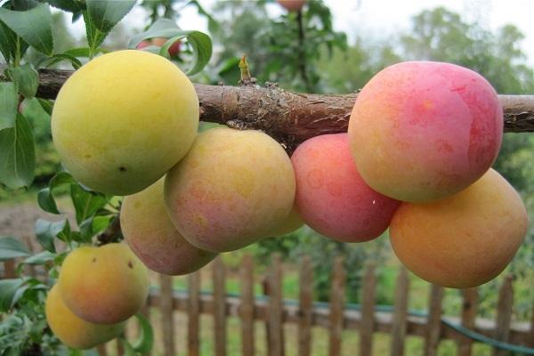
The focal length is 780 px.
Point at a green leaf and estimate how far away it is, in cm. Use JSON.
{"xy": [174, 36], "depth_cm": 29.7}
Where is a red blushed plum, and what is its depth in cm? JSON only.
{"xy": [425, 131], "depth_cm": 22.1}
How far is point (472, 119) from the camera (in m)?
0.221
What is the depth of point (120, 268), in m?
0.348
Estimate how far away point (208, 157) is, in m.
0.237
